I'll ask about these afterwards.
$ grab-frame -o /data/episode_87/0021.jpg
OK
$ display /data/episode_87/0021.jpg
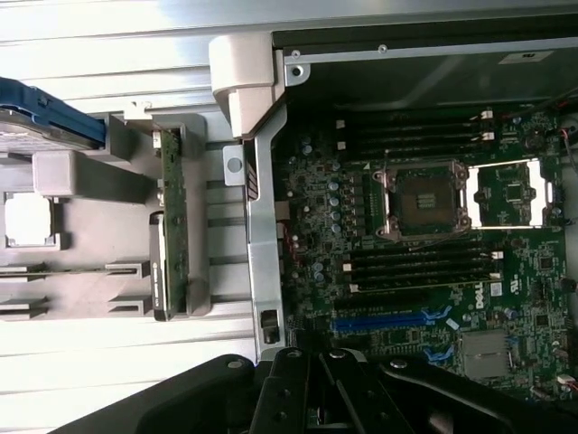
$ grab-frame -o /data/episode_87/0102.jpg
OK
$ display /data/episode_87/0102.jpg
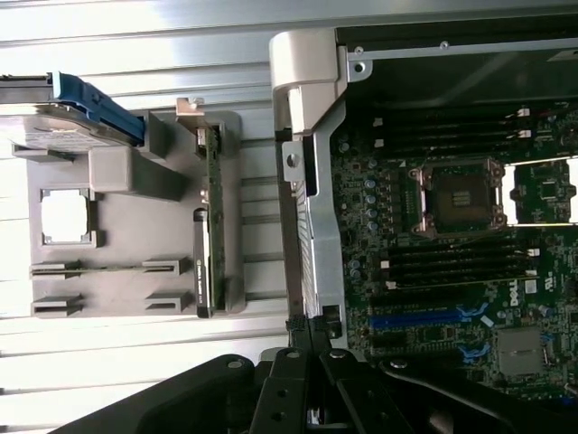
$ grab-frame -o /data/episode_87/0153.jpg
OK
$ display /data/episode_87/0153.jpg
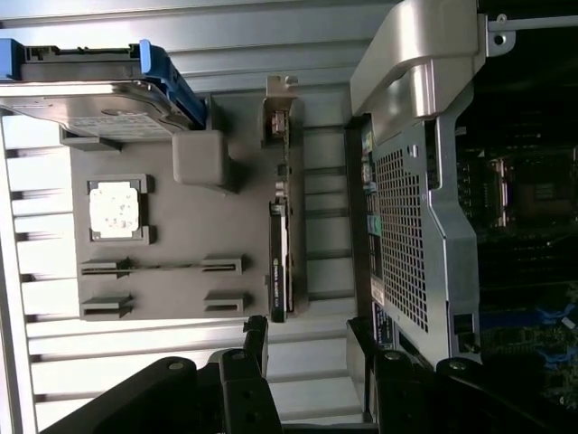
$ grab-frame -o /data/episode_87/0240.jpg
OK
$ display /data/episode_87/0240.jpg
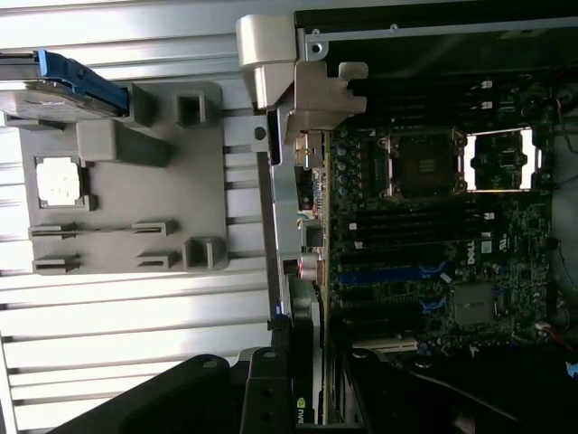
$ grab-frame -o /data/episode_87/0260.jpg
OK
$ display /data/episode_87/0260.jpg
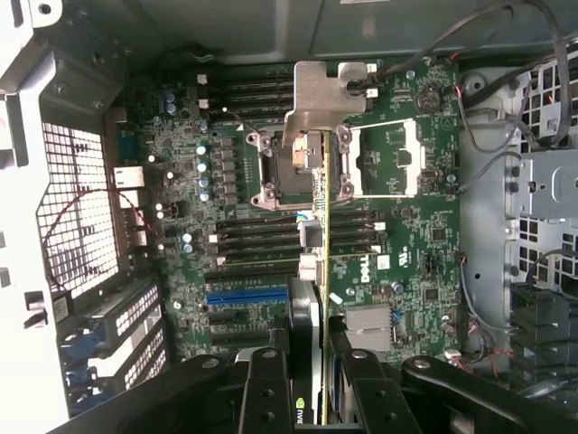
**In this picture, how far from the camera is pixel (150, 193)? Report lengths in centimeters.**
32.2 centimetres

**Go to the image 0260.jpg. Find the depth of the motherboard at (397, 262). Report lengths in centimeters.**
33.7 centimetres

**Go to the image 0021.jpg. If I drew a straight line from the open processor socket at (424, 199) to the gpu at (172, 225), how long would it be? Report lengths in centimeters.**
24.1 centimetres

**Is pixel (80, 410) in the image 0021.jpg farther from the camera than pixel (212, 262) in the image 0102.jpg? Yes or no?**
Yes

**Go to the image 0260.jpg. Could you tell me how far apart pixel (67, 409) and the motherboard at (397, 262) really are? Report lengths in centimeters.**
27.5 centimetres

